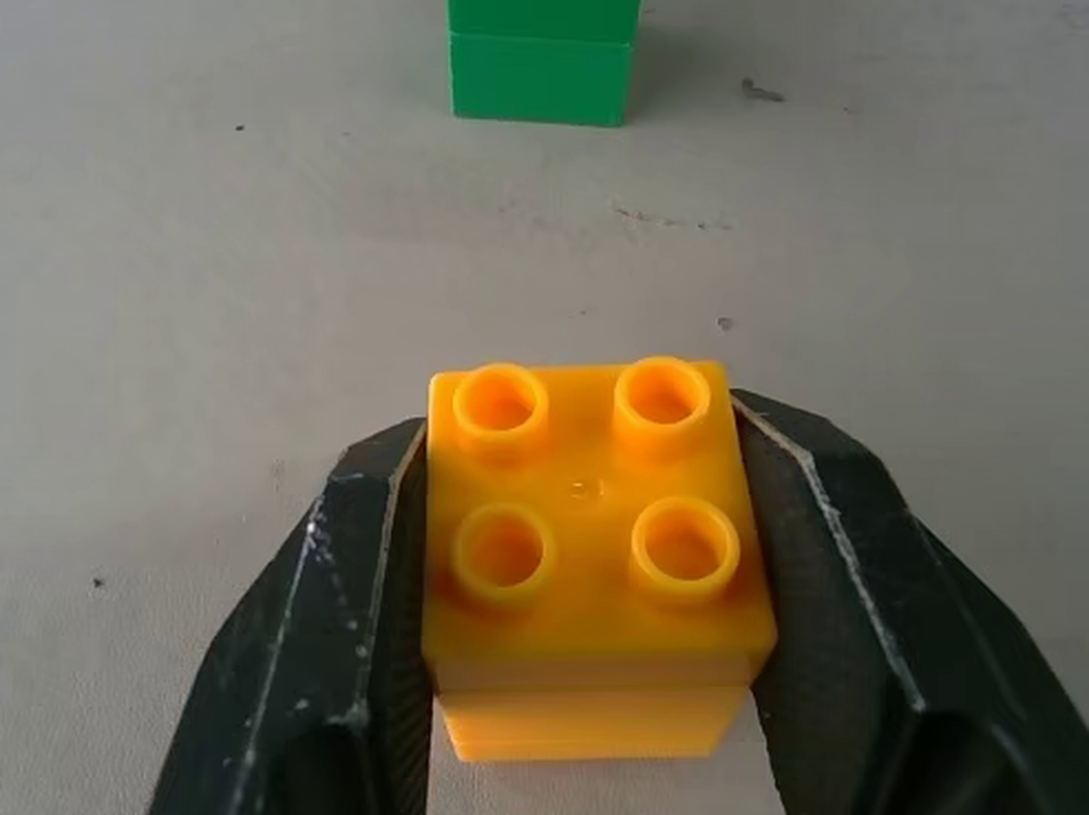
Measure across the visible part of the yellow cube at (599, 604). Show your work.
Physical size ≈ 4.1 cm
Opposite edges: (593, 366), (603, 755)
Size in the image = √((603 - 593)² + (755 - 366)²) = 389 px
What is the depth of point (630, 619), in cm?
8.1
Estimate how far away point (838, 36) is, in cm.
16.5
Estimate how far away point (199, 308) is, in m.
0.14
